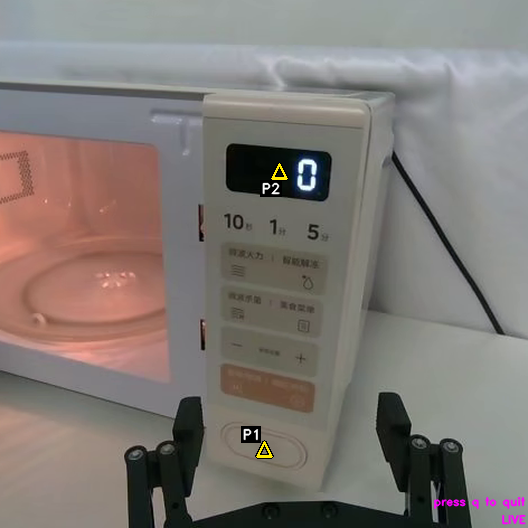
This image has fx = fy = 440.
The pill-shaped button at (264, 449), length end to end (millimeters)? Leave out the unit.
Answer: 58
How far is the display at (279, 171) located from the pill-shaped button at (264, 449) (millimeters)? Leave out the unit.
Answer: 179
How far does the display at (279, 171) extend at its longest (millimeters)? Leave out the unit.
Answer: 53
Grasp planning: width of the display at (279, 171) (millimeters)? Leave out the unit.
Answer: 23
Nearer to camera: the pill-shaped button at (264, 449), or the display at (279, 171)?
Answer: display
